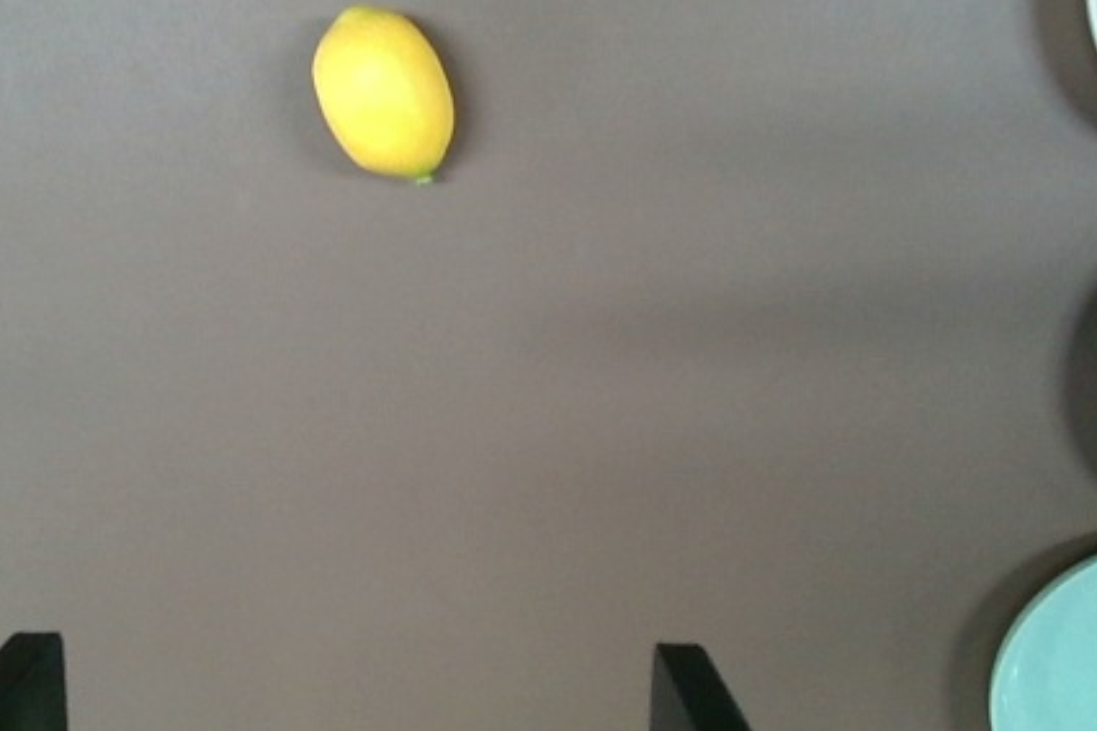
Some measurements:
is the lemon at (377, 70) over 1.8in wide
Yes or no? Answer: Yes.
